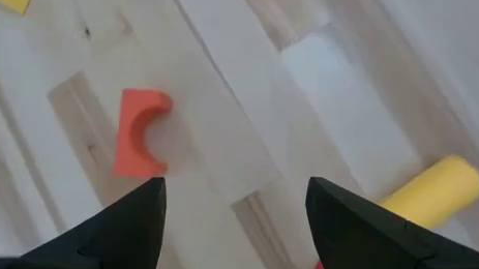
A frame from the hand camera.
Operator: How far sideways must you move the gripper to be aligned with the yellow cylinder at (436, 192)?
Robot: Right by 13.0 cm.
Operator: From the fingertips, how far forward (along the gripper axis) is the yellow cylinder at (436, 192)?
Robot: 8.5 cm.
